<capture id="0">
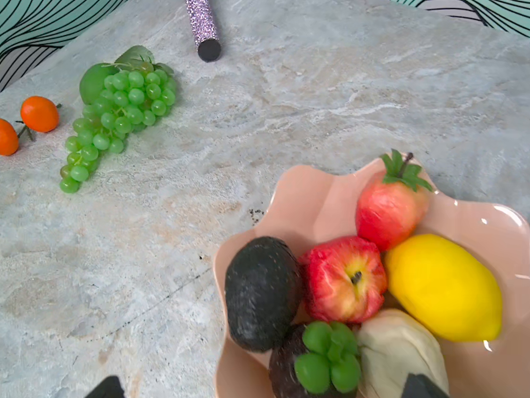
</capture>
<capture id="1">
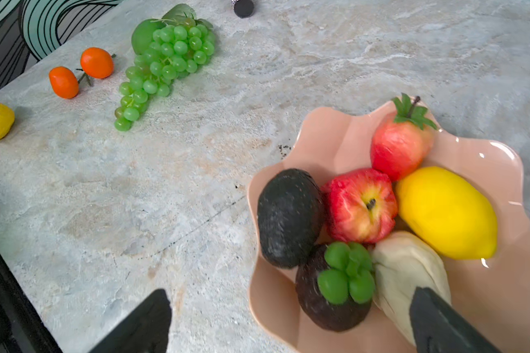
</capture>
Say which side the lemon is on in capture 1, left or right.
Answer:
right
